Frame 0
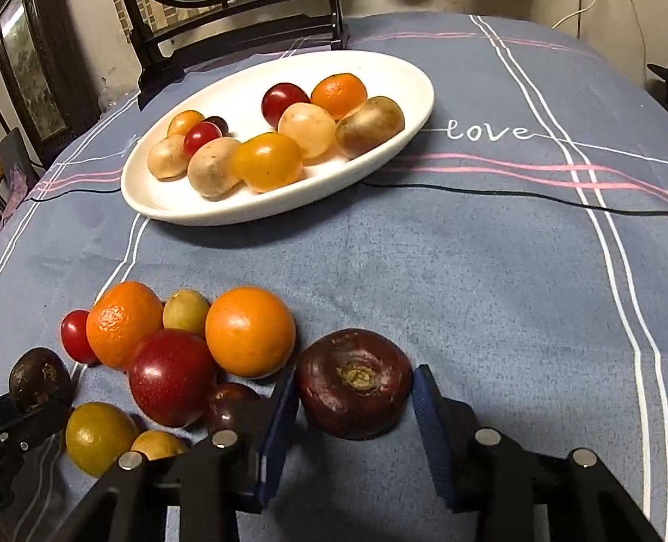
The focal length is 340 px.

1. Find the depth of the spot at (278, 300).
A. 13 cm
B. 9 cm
A
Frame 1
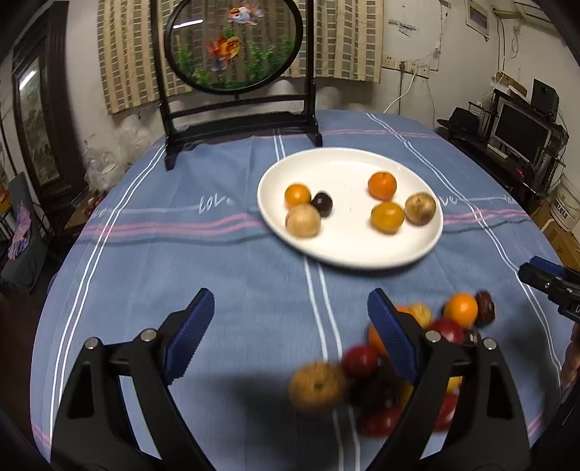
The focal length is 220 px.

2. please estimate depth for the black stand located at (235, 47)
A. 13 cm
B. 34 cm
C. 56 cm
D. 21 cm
B
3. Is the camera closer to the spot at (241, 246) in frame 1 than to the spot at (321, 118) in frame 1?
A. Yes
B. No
A
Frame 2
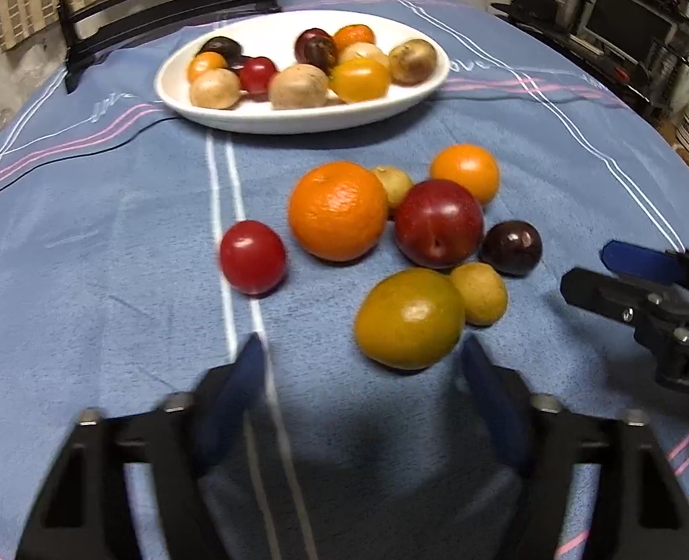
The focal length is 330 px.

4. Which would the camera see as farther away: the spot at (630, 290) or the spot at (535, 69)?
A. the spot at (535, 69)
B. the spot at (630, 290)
A
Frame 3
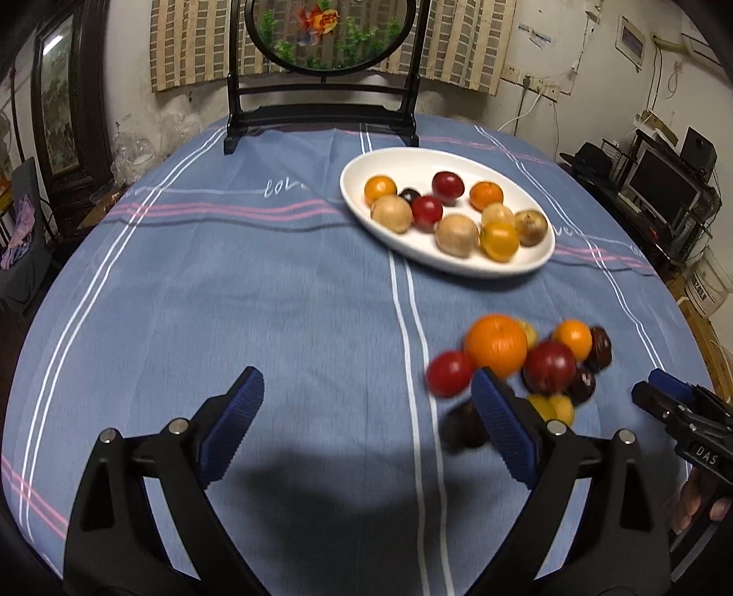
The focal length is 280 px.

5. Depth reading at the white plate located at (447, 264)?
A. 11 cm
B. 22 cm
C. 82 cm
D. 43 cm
B
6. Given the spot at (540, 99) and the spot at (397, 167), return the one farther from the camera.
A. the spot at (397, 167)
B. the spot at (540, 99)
B
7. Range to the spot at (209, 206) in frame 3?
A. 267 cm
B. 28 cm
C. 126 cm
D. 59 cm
B
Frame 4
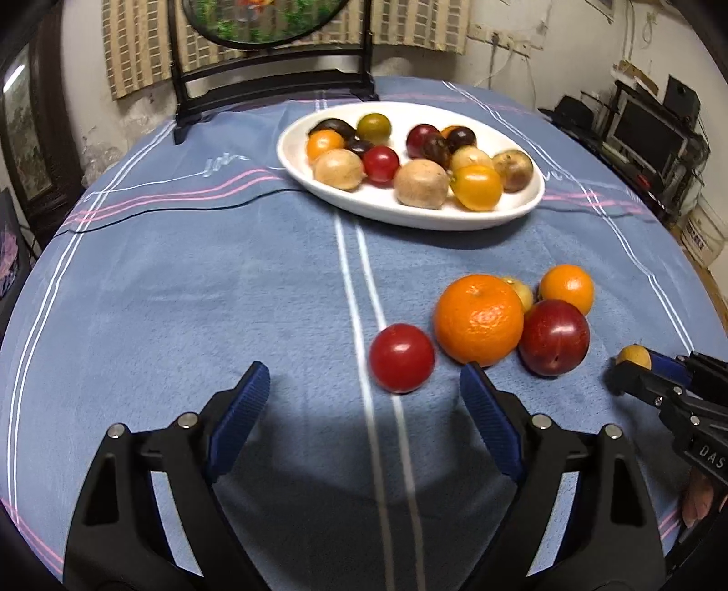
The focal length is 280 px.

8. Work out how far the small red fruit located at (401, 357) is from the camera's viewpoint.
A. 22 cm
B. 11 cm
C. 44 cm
B
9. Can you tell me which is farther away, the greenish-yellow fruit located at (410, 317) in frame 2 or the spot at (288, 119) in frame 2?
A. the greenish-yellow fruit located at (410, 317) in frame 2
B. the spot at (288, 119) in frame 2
B
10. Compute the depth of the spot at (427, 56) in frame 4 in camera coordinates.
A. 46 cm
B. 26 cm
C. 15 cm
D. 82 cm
D
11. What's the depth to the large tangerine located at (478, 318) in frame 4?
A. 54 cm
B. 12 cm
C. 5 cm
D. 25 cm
B
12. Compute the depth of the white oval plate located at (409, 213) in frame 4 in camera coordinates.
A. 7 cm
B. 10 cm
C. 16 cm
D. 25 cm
C
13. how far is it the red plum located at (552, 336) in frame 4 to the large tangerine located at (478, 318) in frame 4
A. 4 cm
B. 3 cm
A
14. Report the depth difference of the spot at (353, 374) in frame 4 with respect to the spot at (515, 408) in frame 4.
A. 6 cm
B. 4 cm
A
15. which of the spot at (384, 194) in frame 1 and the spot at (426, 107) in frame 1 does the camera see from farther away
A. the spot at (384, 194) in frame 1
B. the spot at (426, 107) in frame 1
B
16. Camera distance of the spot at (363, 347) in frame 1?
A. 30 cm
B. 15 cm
B
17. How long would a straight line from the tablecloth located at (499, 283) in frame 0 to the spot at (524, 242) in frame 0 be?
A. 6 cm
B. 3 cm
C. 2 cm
B
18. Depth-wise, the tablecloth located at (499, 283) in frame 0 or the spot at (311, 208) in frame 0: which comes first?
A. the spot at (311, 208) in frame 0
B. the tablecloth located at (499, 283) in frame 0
B
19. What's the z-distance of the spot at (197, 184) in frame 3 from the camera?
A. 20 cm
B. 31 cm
B
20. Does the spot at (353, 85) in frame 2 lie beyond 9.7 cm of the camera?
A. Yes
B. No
A
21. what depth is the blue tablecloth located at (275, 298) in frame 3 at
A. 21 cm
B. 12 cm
A
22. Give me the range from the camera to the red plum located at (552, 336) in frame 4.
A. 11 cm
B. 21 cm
A
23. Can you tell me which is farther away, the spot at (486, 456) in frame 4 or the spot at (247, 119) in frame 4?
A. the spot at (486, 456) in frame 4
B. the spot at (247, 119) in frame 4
B
